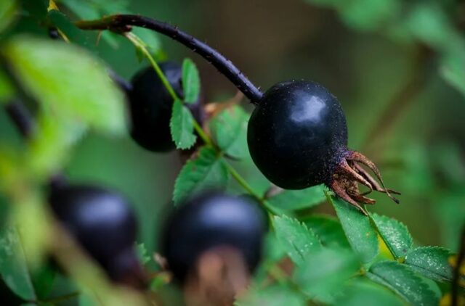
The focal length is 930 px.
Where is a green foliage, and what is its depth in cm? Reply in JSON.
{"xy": [357, 230], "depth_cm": 11.5}
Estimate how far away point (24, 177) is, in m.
0.079
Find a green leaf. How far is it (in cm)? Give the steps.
Location: (67, 82)
Edge pixels: (9, 43), (126, 128)
Size in pixels = √((126 − 9)² + (128 − 43)²) = 145 px
Real size ≈ 1.2 cm
Depth = focal length × real size ÷ size in pixels = 930 × 1.2 ÷ 145 = 7.7 cm
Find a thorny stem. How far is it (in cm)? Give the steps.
Location: (182, 39)
Edge pixels: (76, 22), (262, 94)
Size in pixels = √((262 − 76)² + (94 − 22)²) = 199 px
Real size ≈ 2.6 cm
Depth = focal length × real size ÷ size in pixels = 930 × 2.6 ÷ 199 = 12.2 cm
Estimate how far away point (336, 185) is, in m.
0.120
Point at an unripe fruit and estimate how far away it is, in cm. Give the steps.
Location: (308, 143)
Edge pixels: (260, 101), (397, 201)
Size in pixels = √((397 − 260)² + (201 − 101)²) = 170 px
Real size ≈ 2.1 cm
Depth = focal length × real size ÷ size in pixels = 930 × 2.1 ÷ 170 = 11.5 cm
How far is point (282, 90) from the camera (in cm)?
11.7
